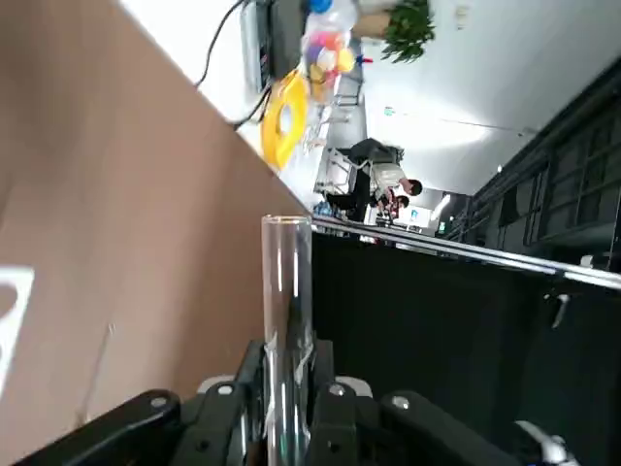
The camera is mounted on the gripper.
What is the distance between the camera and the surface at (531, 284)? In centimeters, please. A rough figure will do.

124cm

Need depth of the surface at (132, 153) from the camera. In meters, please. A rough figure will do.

0.42m

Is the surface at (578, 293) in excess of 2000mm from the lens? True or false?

false

